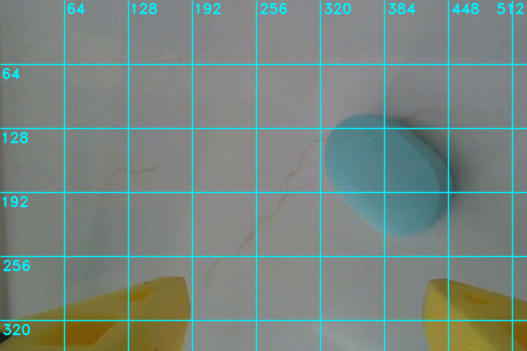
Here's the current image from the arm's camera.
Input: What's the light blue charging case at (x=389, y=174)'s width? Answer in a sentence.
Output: It's about 0.058 m across.
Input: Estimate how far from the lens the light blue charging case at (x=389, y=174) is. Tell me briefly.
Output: Estimated at 0.152 m.
